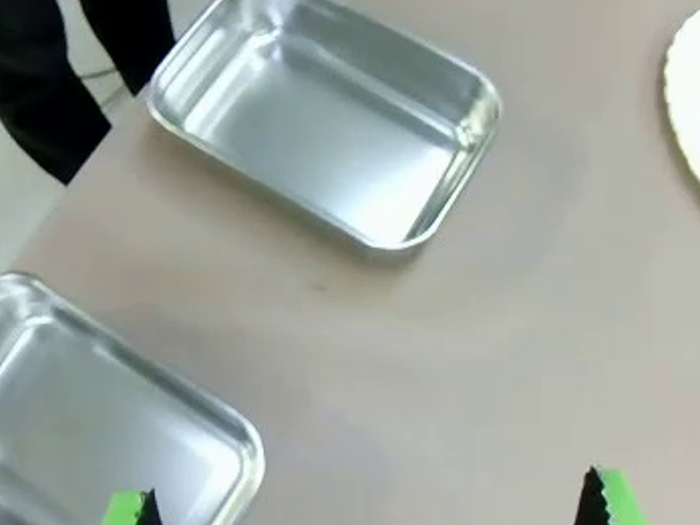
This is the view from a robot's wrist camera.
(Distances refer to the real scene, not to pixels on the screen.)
Point 67,155 and point 471,236 are 918 millimetres apart.
Relative to the camera, point 403,419 sits at a depth of 406 millimetres.
Seen from the camera, of point 696,248 and point 67,155 the further one is point 67,155.
Point 262,425 has a depth from the camera of 401 millimetres.
